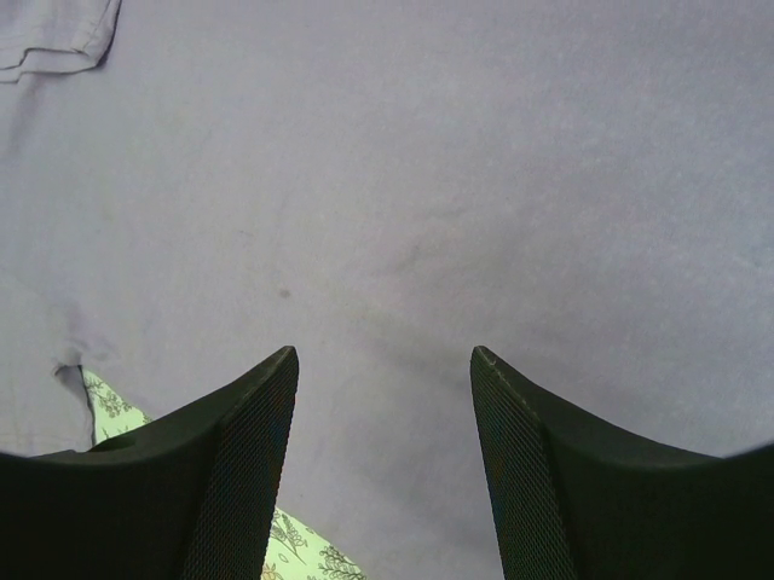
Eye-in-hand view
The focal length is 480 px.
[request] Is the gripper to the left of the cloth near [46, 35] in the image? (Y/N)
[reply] N.
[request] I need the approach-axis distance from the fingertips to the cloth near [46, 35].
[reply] 25.2 cm along the approach axis.
